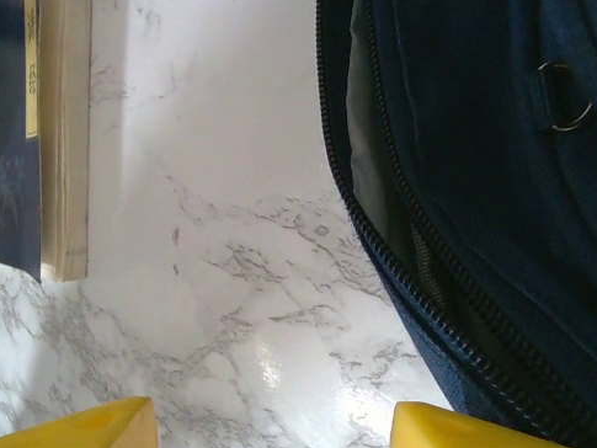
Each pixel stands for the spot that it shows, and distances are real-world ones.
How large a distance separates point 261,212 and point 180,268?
0.178 ft

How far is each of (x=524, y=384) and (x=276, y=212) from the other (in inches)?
4.39

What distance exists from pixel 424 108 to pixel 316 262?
0.228 ft

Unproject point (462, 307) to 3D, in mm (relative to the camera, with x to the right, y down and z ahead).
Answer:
(36, 18, 107)

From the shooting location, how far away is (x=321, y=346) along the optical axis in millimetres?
173

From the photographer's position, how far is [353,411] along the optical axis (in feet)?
0.544

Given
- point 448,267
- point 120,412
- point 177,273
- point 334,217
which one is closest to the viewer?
point 120,412

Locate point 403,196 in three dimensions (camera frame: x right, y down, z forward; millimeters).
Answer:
(25, -7, 120)

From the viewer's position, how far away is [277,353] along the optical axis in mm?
185

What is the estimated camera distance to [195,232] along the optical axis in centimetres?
21.1

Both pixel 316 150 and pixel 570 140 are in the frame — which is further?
pixel 316 150

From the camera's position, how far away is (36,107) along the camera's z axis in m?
0.254

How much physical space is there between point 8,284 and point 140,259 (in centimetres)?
15.4

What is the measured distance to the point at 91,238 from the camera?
26.0 centimetres

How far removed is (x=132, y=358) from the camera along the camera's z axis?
0.784 ft

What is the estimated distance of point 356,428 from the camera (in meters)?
0.165

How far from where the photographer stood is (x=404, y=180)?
0.120 m

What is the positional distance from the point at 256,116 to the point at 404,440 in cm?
13.6

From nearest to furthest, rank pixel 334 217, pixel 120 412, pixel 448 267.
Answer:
pixel 120 412 → pixel 448 267 → pixel 334 217

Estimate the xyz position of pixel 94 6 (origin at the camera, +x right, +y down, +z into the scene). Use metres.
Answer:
(-0.110, -0.116, 0.255)

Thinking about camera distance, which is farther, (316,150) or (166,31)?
(166,31)

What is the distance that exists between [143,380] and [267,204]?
117mm

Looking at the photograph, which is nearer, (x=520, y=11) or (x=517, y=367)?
(x=517, y=367)
